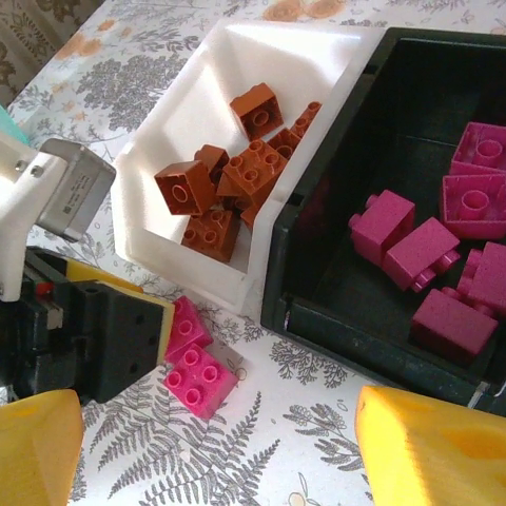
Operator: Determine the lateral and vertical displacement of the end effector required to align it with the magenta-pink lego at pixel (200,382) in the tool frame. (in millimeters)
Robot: 8 millimeters left / 99 millimeters down
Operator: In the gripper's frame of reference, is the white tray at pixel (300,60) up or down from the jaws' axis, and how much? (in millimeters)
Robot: 72 millimeters up
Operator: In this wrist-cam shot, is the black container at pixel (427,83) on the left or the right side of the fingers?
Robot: right
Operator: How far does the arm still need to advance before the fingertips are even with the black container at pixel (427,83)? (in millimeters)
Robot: ~188 millimeters
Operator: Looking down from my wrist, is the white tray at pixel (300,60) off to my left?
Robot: nope
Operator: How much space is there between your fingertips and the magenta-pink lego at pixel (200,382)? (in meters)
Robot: ~0.153 meters
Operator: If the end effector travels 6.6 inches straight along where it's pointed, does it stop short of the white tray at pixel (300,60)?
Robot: yep
